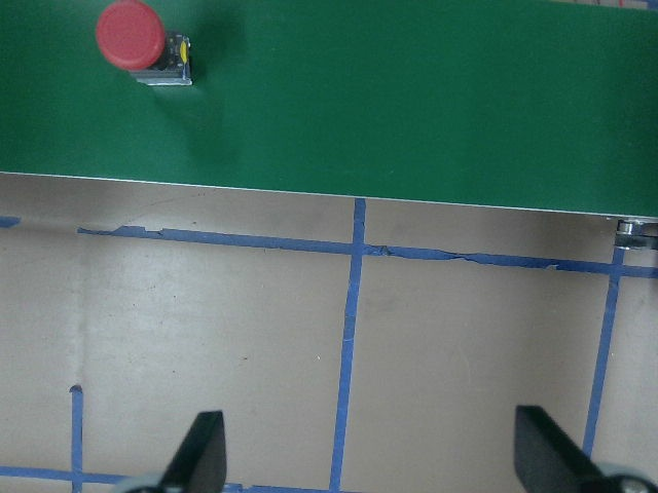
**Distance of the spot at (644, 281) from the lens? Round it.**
44 cm.

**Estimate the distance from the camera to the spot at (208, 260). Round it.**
43 cm.

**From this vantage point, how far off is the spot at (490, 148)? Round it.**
35 cm.

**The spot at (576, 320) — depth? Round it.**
44 cm.

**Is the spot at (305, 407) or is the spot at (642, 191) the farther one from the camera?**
The spot at (305, 407).

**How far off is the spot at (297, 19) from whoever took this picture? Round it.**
34 cm.

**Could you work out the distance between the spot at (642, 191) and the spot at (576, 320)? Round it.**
14 cm.

